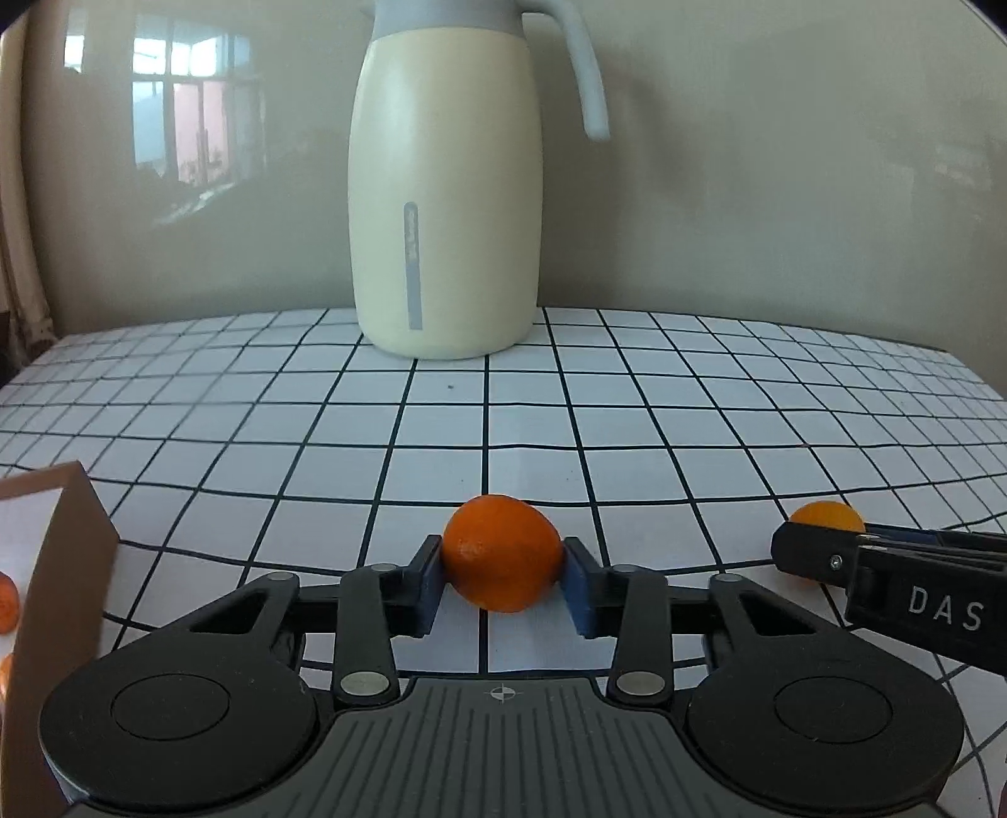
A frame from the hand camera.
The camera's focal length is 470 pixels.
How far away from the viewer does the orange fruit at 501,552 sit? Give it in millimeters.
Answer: 128 millimeters.
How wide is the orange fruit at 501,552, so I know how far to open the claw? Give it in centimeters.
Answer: 3.6 centimeters.
